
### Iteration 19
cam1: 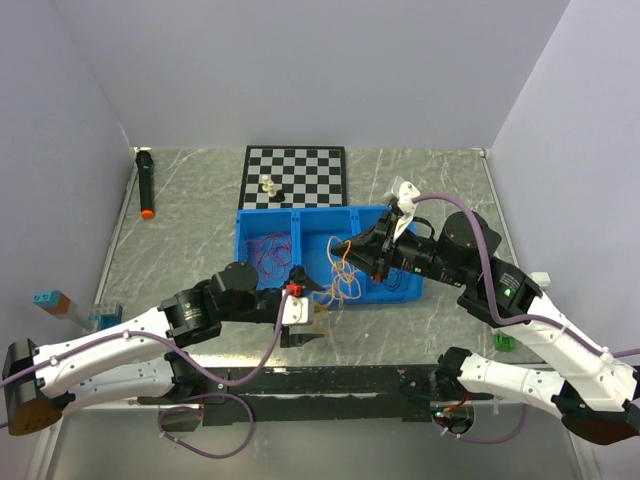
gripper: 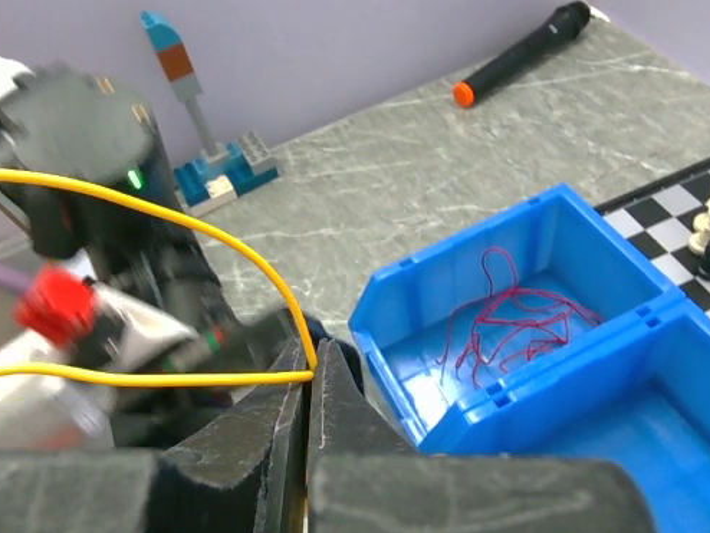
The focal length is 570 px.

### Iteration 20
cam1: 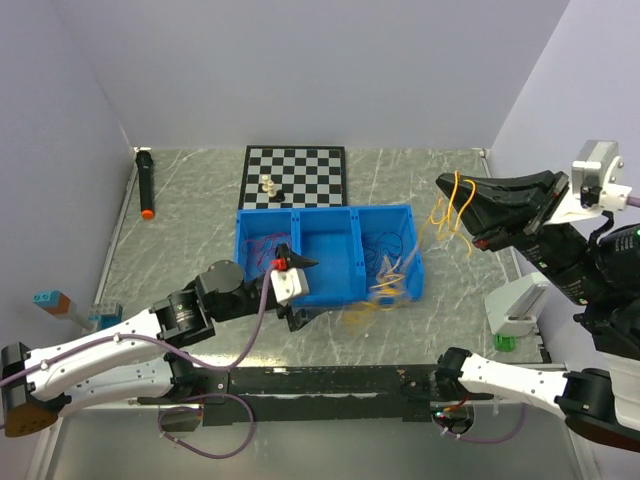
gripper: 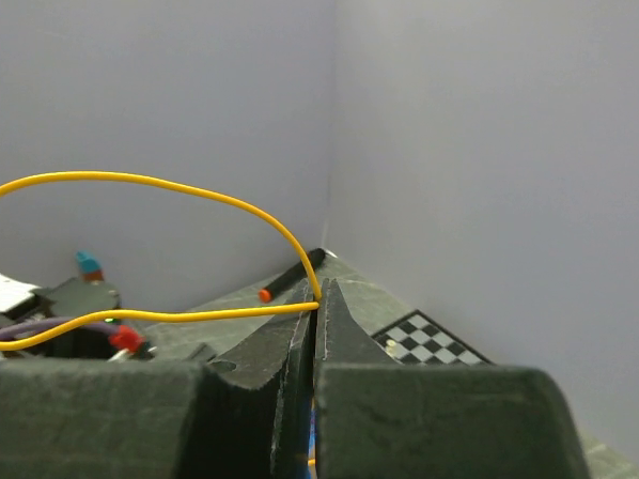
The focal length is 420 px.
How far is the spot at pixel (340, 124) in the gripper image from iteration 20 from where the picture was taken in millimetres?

about 1072 mm

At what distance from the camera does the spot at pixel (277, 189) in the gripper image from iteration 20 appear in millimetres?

about 1080 mm

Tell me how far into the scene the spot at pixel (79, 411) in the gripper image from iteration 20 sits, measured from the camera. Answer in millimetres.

about 32 mm

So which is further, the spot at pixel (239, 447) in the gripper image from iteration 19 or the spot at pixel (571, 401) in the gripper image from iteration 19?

the spot at pixel (571, 401) in the gripper image from iteration 19

